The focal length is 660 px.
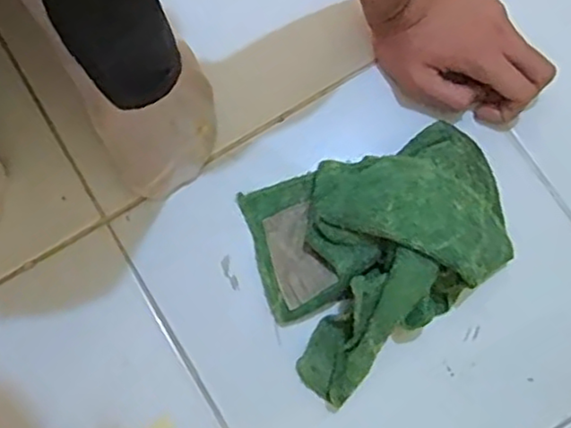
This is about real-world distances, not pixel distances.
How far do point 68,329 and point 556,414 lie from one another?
0.351m

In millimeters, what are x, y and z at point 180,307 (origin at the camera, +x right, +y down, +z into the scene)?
(-78, 70, 488)

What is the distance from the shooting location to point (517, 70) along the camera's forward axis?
490 millimetres

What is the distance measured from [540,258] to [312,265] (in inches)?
6.71

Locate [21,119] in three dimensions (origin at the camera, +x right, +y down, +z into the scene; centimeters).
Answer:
(-21.0, -7.5, 52.0)

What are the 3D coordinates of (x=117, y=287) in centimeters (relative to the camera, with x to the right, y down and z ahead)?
(-12.5, 5.5, 48.9)

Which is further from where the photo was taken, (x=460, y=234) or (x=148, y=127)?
(x=148, y=127)

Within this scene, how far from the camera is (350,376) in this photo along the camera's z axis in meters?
0.447

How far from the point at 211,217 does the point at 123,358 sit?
0.123 metres

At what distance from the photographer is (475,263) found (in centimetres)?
45.1

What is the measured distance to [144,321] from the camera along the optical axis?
485mm

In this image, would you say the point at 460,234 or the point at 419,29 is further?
the point at 419,29

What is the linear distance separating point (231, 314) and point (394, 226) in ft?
0.449

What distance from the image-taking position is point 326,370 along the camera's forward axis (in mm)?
471

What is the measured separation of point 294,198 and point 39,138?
206mm

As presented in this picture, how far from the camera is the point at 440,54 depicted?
0.494m

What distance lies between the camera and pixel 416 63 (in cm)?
49.9

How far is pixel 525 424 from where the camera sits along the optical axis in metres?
0.465

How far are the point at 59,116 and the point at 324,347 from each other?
275mm

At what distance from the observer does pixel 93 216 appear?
0.502 metres
